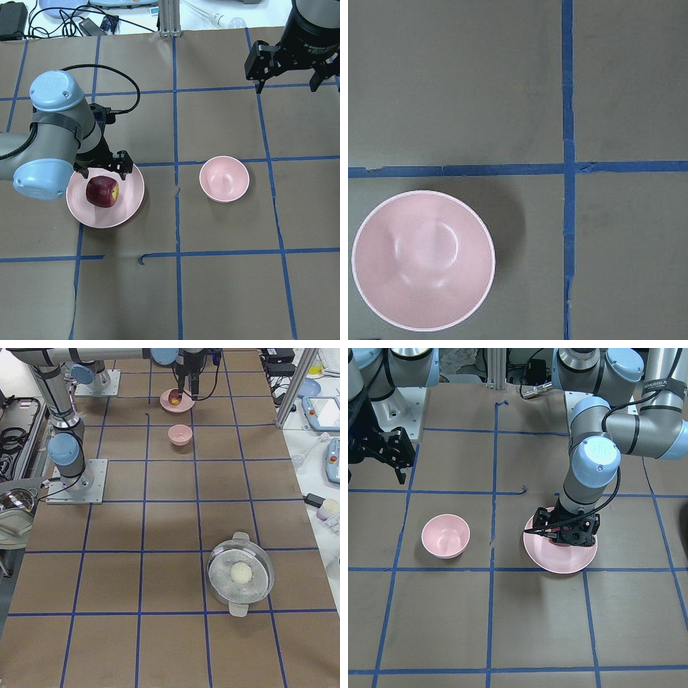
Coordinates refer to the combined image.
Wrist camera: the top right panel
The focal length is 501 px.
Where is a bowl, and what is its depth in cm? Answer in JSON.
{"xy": [423, 259], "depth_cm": 46.5}
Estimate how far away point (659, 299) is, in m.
0.468
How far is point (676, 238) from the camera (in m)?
0.464
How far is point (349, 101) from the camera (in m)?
0.459
